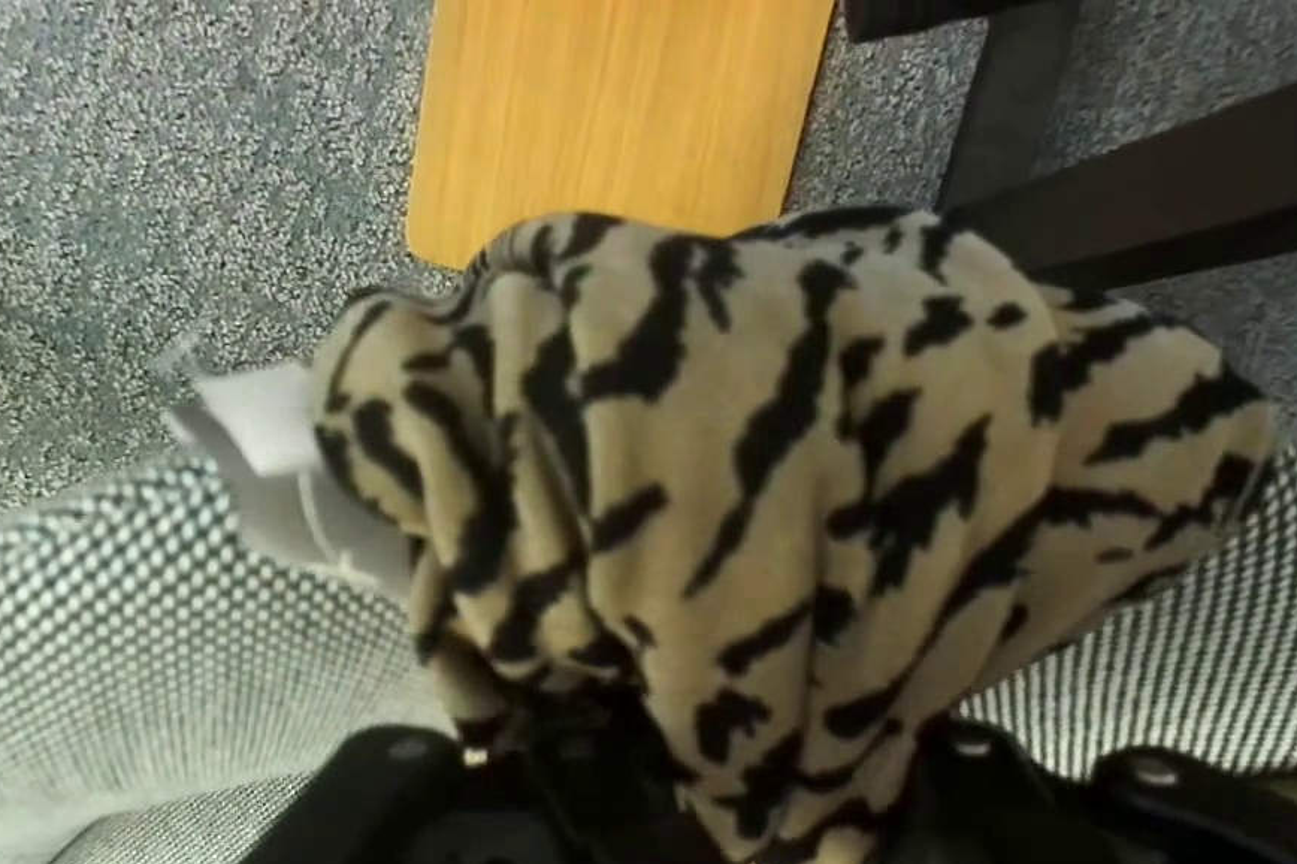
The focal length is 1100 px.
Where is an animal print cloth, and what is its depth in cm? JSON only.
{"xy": [779, 450], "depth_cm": 10.6}
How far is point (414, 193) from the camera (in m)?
0.920
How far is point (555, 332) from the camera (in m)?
0.109
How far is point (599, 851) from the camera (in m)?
0.103
